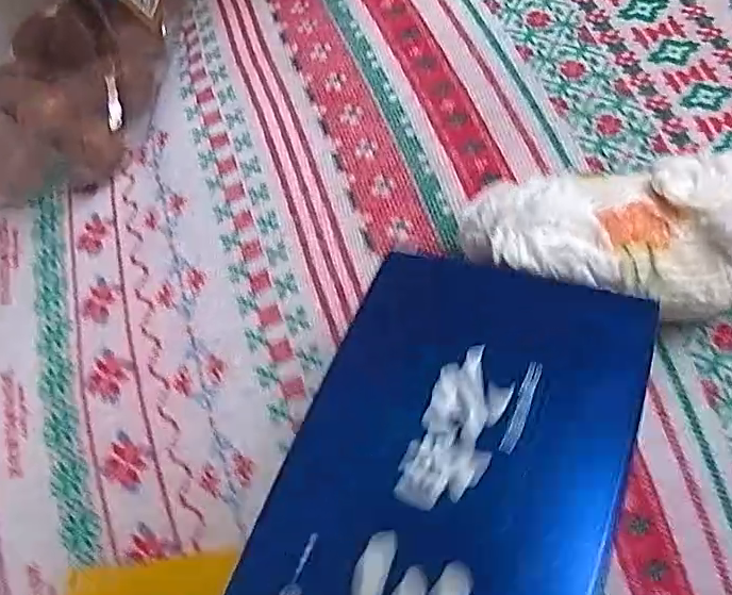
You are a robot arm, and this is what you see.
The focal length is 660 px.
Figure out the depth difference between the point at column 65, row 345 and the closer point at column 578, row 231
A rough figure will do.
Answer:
Around 7 centimetres, I think.
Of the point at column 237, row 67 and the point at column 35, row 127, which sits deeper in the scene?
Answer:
The more distant is the point at column 237, row 67.
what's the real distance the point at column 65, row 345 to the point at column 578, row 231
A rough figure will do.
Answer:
I get 18 centimetres.
